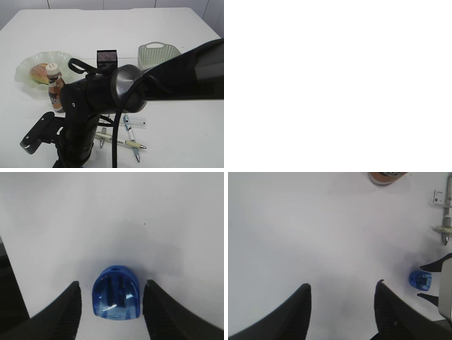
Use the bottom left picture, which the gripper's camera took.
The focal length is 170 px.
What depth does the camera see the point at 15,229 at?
~158 mm
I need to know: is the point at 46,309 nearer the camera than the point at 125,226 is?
yes
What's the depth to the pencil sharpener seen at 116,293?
~131 mm
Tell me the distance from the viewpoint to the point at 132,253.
~141 mm
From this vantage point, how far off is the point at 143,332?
~148 mm
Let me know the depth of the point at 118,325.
~151 mm
